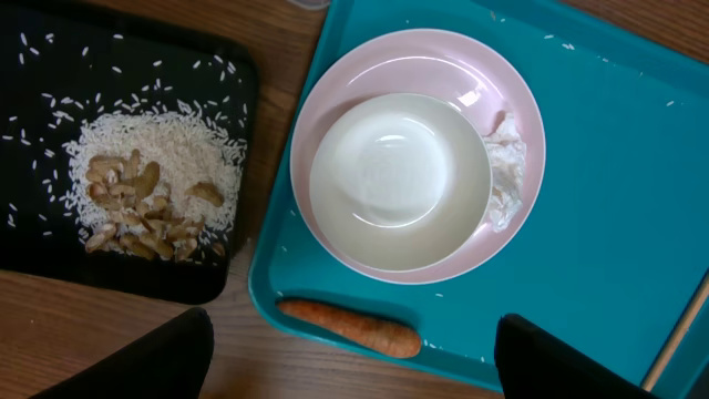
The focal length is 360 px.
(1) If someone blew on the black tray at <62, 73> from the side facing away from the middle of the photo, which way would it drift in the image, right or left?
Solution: right
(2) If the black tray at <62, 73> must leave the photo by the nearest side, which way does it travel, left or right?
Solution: left
